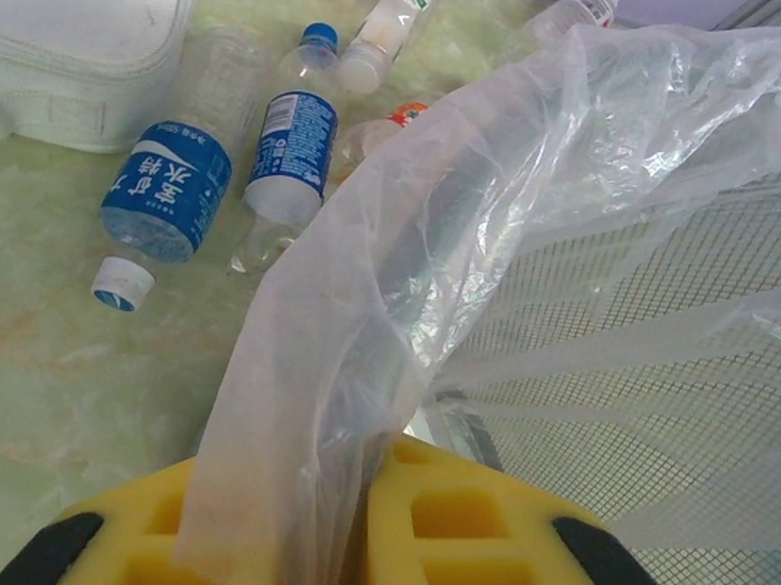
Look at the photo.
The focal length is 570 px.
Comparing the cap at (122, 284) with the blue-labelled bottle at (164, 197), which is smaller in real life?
The cap.
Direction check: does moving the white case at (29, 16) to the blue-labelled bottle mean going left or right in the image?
Right.
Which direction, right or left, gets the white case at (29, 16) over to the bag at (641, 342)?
Right.
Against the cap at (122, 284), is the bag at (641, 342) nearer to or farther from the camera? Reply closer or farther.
Closer.
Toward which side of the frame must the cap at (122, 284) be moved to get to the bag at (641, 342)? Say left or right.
Right.
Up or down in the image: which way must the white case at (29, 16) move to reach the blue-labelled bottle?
Down.
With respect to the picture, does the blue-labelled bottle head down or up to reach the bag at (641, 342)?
Down.
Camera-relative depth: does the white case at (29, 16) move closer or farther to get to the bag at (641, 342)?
Closer.
